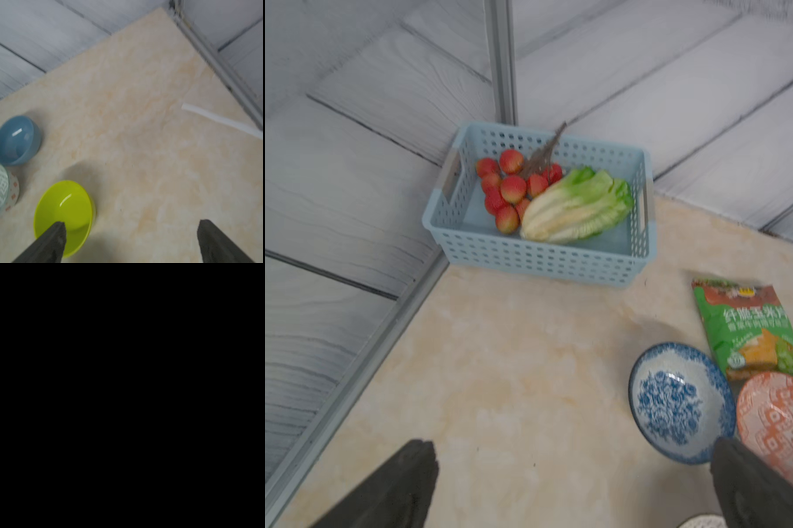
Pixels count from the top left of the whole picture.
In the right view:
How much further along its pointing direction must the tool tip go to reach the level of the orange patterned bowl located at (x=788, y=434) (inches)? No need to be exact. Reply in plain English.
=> The axial distance from the jaws to the orange patterned bowl located at (x=788, y=434) is 7 inches.
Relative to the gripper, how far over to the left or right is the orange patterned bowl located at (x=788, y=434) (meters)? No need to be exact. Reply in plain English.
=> The left-right offset of the orange patterned bowl located at (x=788, y=434) with respect to the end effector is 0.27 meters right.
